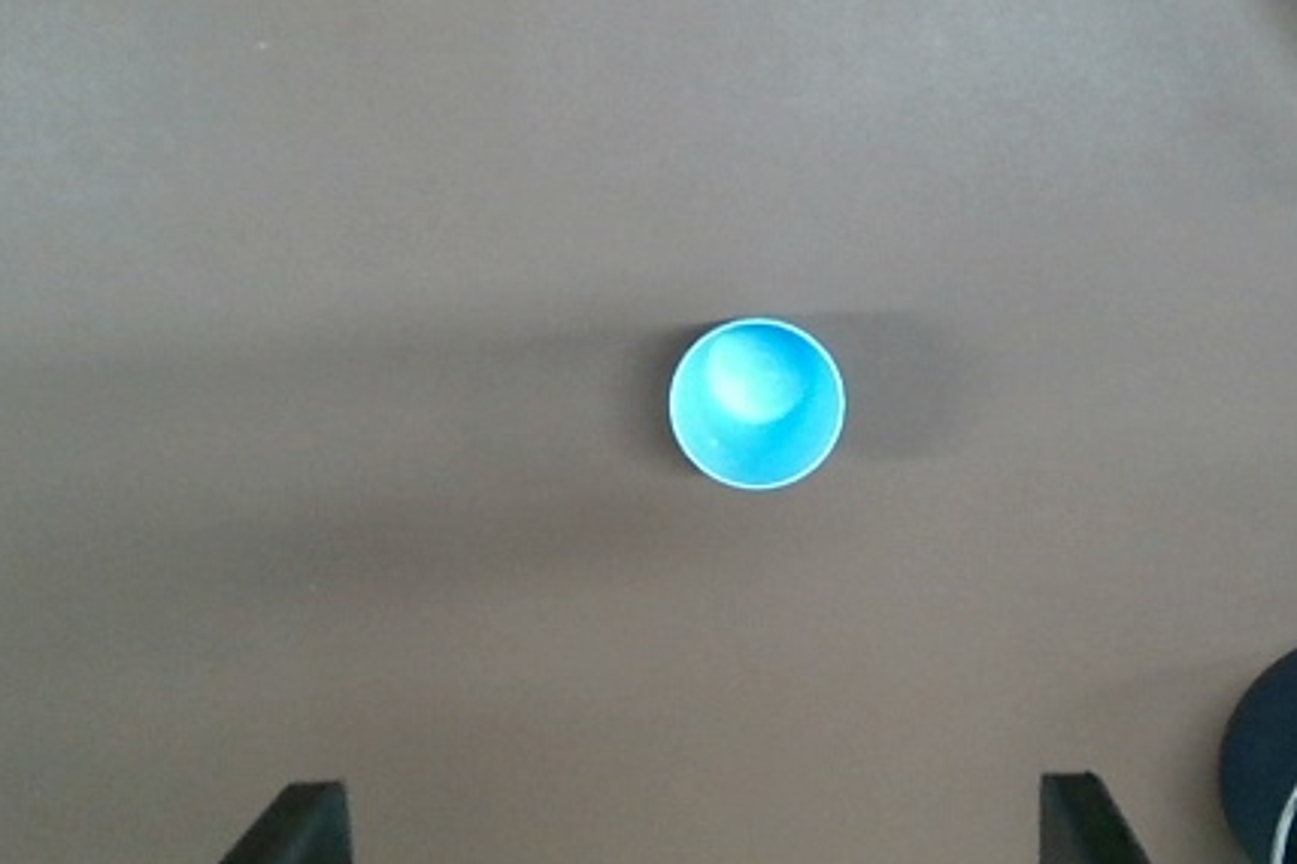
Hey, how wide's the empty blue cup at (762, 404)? 0.085 m, roughly.
